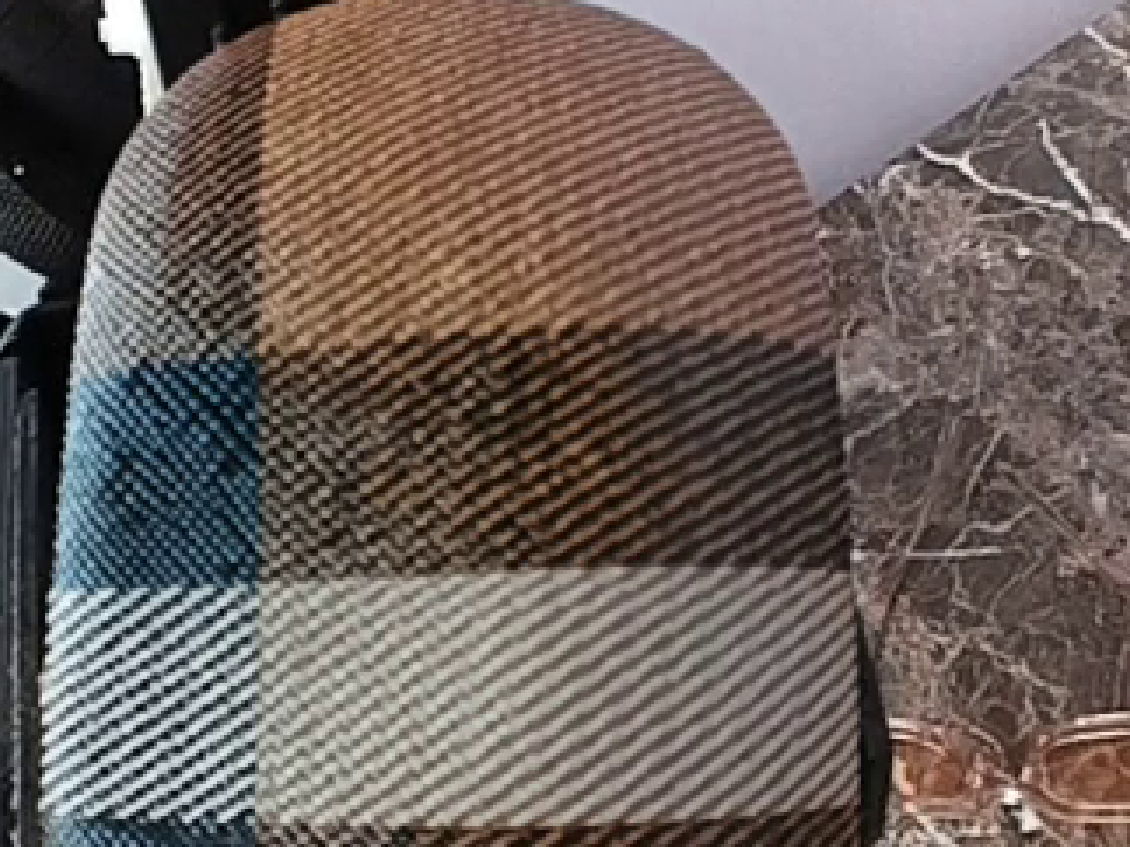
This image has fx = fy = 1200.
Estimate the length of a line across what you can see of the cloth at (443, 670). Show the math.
True size ≈ 5.7 cm
Edge pixels: (47, 670), (855, 670)
Size in the image = 855 - 47 = 808 px
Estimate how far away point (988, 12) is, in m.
0.578
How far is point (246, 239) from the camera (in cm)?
8.4
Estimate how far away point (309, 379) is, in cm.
8.0
